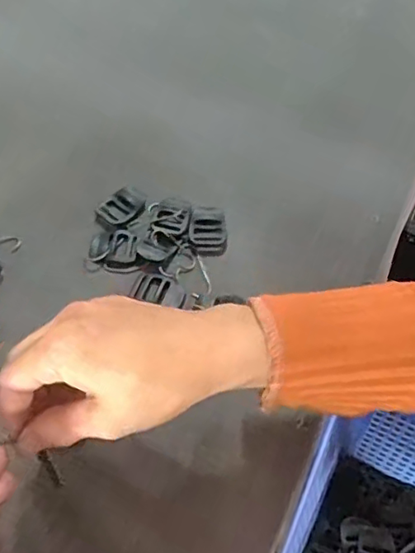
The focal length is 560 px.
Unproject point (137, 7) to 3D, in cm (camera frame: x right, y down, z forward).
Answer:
(-8.9, -33.9, 68.3)

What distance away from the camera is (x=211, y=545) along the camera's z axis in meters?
0.34

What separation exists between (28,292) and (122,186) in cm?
11.7

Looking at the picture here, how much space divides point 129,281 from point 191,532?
6.89 inches

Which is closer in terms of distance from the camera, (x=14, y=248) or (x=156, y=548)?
(x=156, y=548)

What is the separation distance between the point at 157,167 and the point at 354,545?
331mm

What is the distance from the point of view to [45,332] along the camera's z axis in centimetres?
28.4

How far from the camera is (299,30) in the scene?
618 mm

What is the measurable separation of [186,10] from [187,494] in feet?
1.80

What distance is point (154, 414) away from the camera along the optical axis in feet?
0.89

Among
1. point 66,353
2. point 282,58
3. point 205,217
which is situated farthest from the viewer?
point 282,58

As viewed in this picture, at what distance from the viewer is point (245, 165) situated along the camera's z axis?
475 mm

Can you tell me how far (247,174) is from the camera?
47.5cm

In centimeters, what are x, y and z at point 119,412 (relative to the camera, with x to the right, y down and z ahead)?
(-4.2, 6.3, 27.0)

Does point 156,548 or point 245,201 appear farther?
point 245,201

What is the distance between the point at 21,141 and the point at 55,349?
0.29 meters

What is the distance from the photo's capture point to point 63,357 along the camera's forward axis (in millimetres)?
265

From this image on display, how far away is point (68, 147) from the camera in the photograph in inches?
18.93

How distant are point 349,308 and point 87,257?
22.4 cm

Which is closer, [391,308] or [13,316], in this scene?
[391,308]

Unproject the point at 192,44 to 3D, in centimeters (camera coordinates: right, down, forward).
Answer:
(-1.9, -29.3, 68.7)

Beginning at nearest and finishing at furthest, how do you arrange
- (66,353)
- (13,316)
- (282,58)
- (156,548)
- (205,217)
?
(66,353) → (156,548) → (13,316) → (205,217) → (282,58)

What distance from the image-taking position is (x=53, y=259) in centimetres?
43.8
